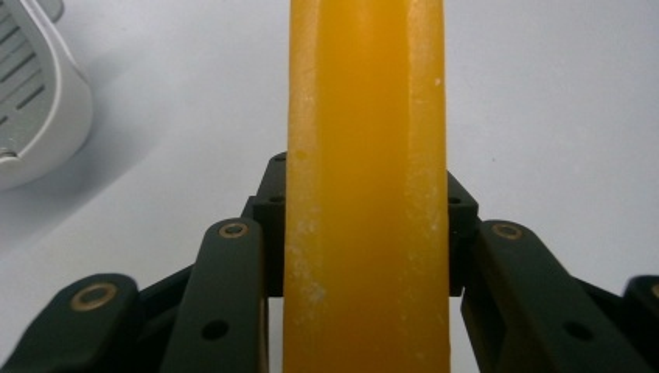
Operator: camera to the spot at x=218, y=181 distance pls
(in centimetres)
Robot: 19.5 cm.
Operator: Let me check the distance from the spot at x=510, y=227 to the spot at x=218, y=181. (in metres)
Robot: 0.158 m.
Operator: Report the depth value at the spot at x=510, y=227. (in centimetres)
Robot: 8.0 cm.
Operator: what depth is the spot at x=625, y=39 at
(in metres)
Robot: 0.242 m.
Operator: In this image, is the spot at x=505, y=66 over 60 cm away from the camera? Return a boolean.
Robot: False
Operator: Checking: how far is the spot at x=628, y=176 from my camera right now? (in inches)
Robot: 8.7 in.
